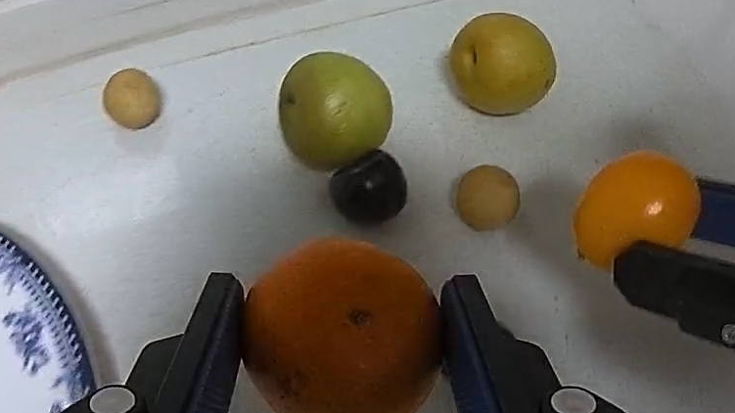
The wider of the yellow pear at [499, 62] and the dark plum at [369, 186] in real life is the yellow pear.
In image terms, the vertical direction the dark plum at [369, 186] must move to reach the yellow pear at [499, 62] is up.
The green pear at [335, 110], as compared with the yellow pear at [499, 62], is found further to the left in the image.
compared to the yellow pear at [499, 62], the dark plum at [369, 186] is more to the left in this shot.
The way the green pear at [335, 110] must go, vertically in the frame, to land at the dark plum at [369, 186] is down.
